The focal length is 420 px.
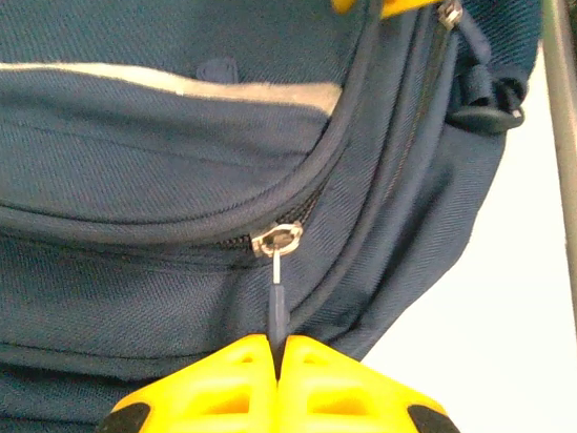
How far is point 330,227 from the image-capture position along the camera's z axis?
5.61 inches

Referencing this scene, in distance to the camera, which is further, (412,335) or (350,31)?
(412,335)

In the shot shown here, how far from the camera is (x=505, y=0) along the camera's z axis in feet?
0.693

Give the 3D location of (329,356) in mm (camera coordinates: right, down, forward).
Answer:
(8, 27, 81)

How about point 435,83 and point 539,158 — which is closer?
point 435,83

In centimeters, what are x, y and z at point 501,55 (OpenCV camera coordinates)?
(10.7, -8.1, 20.8)

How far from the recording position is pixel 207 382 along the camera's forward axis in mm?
72

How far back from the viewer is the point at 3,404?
0.120 meters

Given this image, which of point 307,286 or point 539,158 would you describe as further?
point 539,158

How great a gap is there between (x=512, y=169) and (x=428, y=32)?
0.115 metres

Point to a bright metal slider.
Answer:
[279,239]

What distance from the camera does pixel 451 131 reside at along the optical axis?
7.60 inches

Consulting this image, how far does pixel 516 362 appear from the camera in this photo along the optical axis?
0.200m

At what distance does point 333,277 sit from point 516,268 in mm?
131

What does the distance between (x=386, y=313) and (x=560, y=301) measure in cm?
12.0

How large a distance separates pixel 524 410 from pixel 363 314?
4.05 inches

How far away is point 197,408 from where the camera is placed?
0.233 feet

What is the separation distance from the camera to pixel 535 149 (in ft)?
0.826
